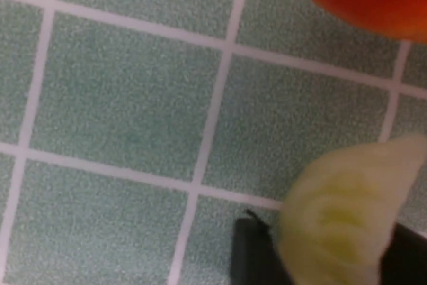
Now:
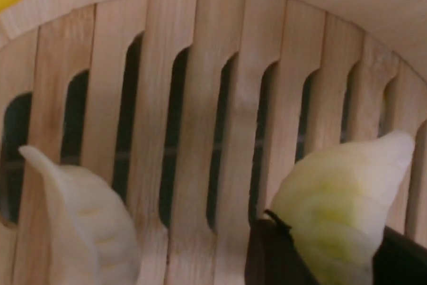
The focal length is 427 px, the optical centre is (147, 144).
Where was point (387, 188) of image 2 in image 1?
moved
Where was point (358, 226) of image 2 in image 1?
moved
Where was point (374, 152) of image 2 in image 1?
moved
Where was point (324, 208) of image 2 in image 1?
moved
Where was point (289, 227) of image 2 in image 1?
on the gripper
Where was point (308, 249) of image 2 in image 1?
on the gripper
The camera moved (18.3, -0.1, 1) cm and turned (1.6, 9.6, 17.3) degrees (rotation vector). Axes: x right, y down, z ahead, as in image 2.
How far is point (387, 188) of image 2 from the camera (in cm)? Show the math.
In image 1: it moved, so can't triangulate
Depth ≈ 9.8 cm
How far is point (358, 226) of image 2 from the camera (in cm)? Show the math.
In image 1: it moved, so can't triangulate
Depth ≈ 9.4 cm
